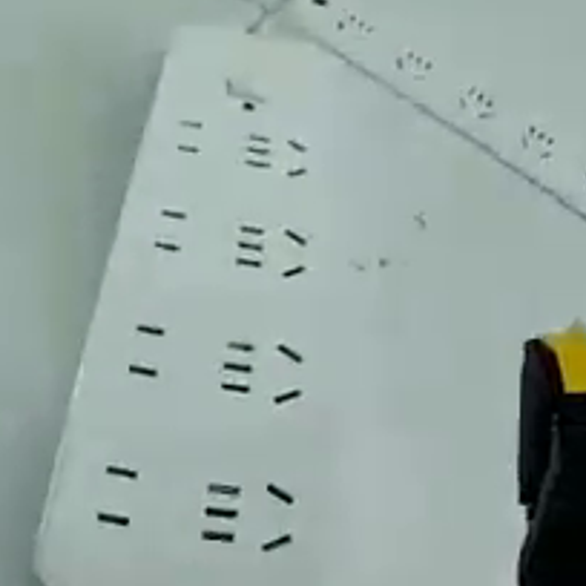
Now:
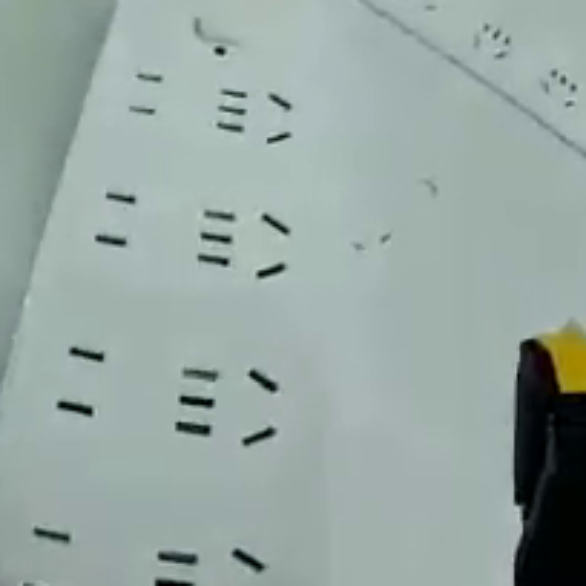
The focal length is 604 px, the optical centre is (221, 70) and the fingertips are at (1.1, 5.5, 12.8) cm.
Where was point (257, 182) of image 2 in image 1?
[281, 205]
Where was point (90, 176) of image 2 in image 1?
[148, 199]
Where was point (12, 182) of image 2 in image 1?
[46, 229]
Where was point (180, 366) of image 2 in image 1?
[224, 340]
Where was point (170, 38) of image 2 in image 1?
[207, 94]
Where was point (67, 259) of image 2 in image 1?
[133, 260]
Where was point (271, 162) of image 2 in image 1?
[292, 191]
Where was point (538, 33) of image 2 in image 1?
[519, 96]
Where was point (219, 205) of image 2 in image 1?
[252, 222]
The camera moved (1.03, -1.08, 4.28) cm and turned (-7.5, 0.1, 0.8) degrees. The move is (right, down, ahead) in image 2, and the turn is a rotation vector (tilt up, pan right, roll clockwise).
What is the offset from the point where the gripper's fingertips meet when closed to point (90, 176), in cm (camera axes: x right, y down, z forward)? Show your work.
Match in image 1: (148, 199)
Lens distortion: small
With the camera's turn undone = (148, 199) rotated by (7.5, -0.1, -0.8) degrees = (150, 119)
Parallax in x = 150 − 90 = 60 px
Pixels from centre = 150 − 221 = -71 px
Depth = (focal length × move right − pixels from centre × move ahead) ÷ parallax = (604 × 1.03 − (-71) × 4.28) ÷ 60 = (622.12 − (-303.88)) ÷ 60 = 926 ÷ 60 = 15.4 cm
Right of the camera = (x − centre x) × depth ÷ focal length = (90 − 221) × 15.4 ÷ 604 = -3.3 cm
Down from the camera = (y − centre y) × depth ÷ focal length = (176 − 70) × 15.4 ÷ 604 = 2.7 cm
From the fingertips = (right, down, depth) − fingertips = (-3.3, 2.7, 15.4) − (1.1, 5.5, 12.8) = (-4.4, -2.8, 2.6) cm
If I closed now, would that point be between the fingertips? no
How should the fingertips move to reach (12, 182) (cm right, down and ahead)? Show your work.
Match in image 1: (46, 229)
Lens distortion: too large to triangulate
Estimated depth ≈ 17.9 cm
Right of the camera ≈ -6.5 cm
Down from the camera ≈ 3.5 cm
From the fingertips = (right, down, depth) − fingertips = (-6.5, 3.5, 17.9) − (1.1, 5.5, 12.8) = (-7.6, -2.0, 5.1) cm
If I closed now, would that point be between the fingertips? no
